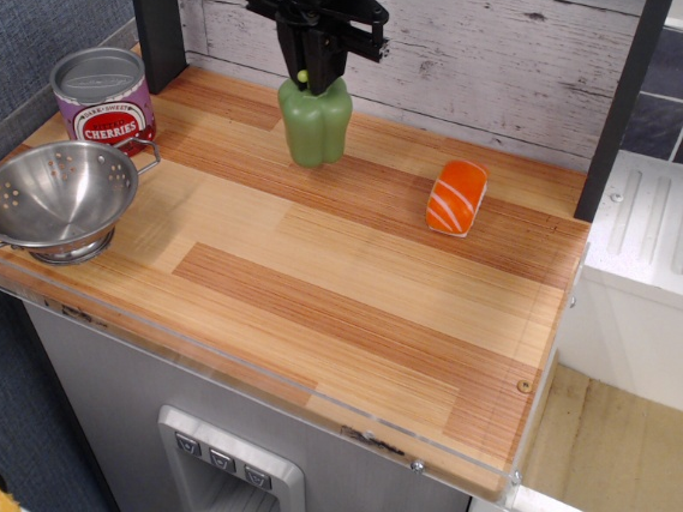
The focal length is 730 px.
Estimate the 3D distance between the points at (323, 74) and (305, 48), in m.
0.025
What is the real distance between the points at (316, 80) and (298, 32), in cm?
3.0
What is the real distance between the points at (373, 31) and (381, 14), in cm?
1.0
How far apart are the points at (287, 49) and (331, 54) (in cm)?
3.1
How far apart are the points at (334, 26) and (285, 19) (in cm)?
3.1
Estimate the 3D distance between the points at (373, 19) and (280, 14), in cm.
6.4
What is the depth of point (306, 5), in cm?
40.7
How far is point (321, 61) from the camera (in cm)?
42.7
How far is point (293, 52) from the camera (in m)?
0.440
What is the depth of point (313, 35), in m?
0.416
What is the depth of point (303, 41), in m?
0.449
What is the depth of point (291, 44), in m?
0.435
